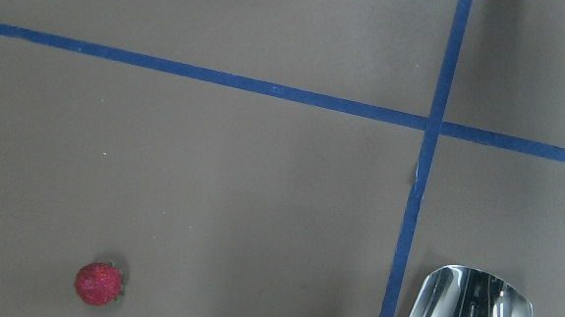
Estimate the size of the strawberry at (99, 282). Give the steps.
Physical span ≈ 3.1 cm
Edge pixels: (99, 262), (99, 305)
Span in the image = 305 − 262 = 43 px
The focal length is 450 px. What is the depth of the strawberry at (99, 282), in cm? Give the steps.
Distance from the camera = focal length × physical span ÷ span in the image = 450 × 3.1 ÷ 43 = 32.4 cm
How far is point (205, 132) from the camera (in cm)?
35.2
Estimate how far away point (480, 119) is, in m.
0.333
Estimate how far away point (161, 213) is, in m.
0.349
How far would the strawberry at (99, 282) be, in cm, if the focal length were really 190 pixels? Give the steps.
Distance from the camera = focal length × physical span ÷ span in the image = 190 × 3.1 ÷ 43 = 13.7 cm
